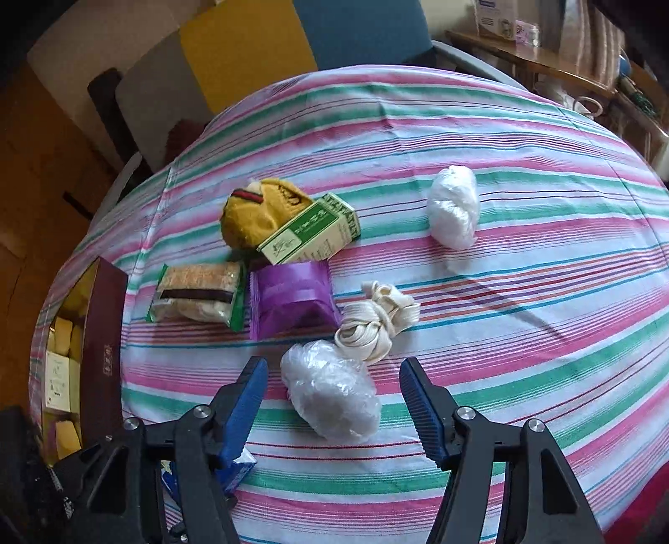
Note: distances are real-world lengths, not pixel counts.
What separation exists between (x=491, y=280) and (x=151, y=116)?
3.620ft

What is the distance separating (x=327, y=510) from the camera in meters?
0.117

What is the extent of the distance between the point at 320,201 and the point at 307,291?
77 millimetres

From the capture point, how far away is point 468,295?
15.9cm

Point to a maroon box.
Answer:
(103,347)

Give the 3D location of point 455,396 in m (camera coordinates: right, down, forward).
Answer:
(0.074, 0.063, 0.134)

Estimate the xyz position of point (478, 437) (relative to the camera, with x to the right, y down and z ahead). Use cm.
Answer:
(4.6, 4.6, 6.2)

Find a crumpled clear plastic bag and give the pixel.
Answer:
(330, 393)

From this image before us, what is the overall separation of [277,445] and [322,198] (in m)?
0.180

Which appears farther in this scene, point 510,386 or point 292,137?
point 292,137

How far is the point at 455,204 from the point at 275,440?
0.199m

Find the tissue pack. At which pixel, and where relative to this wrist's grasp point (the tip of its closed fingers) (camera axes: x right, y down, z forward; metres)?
[238, 471], offset (-0.060, 0.075, -0.004)

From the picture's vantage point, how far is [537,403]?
11.3cm

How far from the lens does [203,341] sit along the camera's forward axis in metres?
0.193

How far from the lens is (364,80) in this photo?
25.5 cm

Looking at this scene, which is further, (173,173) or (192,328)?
(173,173)

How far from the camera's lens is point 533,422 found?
63 mm

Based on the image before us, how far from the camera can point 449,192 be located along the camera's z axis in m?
0.156

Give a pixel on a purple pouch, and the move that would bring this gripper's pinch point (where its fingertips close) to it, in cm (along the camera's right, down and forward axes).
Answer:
(291, 297), offset (-2.6, -3.4, 2.3)

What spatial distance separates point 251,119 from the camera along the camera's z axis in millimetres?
288

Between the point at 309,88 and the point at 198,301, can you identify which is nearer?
the point at 198,301

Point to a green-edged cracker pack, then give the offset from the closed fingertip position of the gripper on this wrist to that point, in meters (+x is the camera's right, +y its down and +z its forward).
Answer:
(197, 295), offset (-0.108, -0.034, 0.054)
